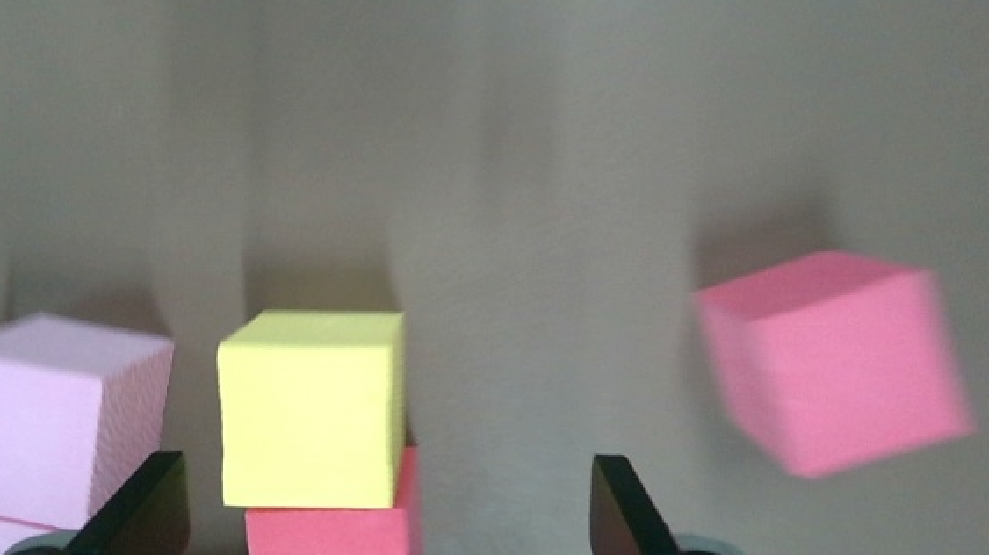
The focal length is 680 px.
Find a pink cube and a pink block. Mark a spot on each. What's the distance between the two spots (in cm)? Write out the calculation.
Pink cube: pixel (50, 403), depth: about 24.6 cm
Pink block: pixel (838, 378), depth: about 23.2 cm
Offset across the image: about 27.9 cm
Depth offset = 24.6 - 23.2 = 1.4 cm
Total distance = sqrt(offset across the image^2 + depth offset^2) = sqrt(27.9^2 + 1.4^2) = 27.9 cm
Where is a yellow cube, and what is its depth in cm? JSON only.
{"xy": [311, 382], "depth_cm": 22.5}
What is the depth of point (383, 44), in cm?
28.8
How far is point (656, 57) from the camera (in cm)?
28.4
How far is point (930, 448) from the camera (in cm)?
29.5
